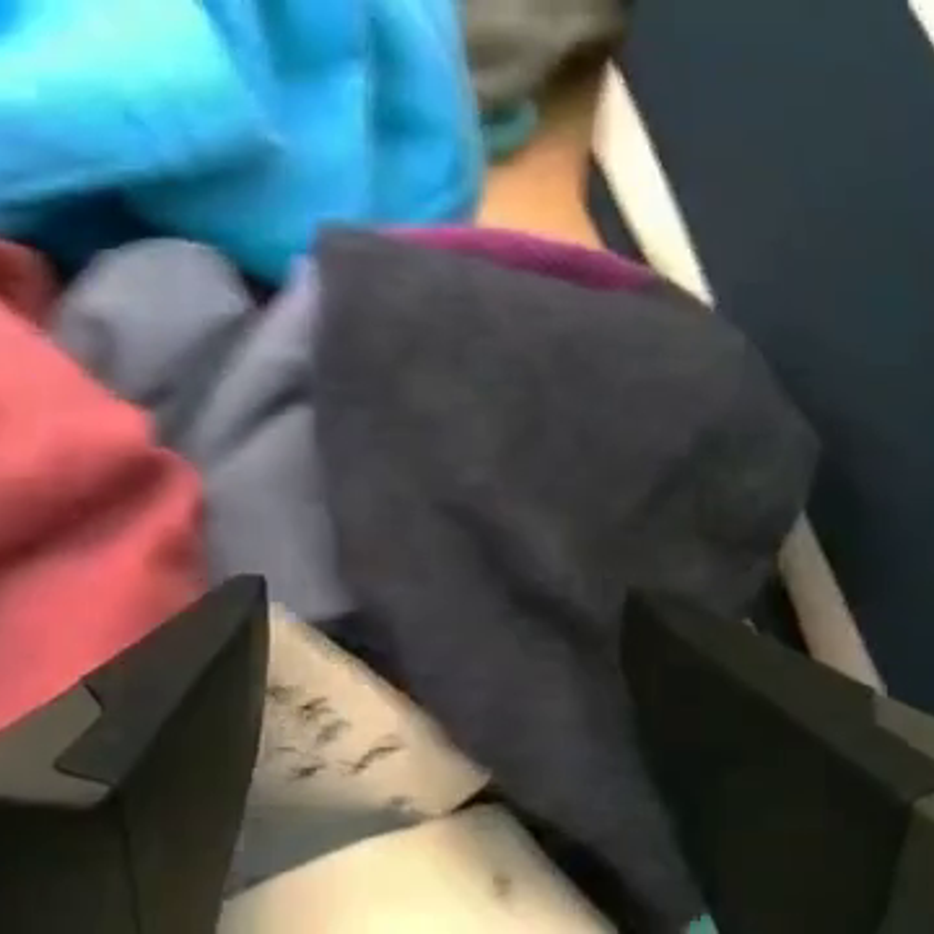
(1) As seen from the wrist camera, should the bright-blue fleecy garment at (60, 107) be pushed left or right so that it lines up with the gripper?
Solution: right
(2) Can you tell me whether the gripper should move up or down in the image to get closer to the bright-blue fleecy garment at (60, 107)?
Solution: up
